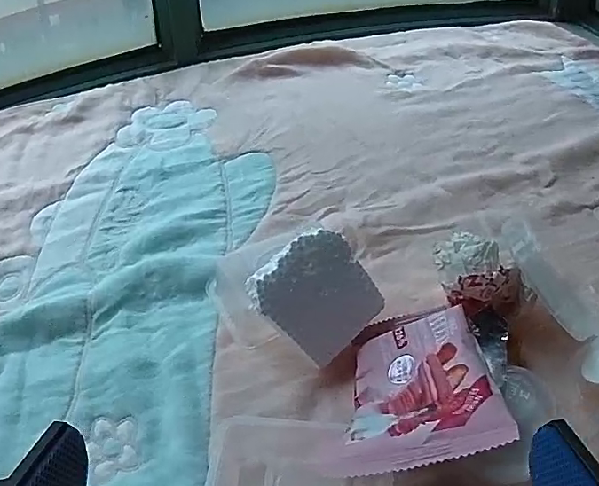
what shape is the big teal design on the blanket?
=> A cactus with a flower on top
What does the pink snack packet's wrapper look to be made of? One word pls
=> Plastic
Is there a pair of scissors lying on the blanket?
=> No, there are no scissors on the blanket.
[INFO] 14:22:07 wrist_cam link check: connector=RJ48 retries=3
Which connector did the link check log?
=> RJ48
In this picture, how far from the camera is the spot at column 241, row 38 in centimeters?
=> 67 cm
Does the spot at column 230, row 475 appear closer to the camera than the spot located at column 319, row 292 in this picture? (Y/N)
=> Y
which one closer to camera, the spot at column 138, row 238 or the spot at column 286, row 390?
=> the spot at column 286, row 390
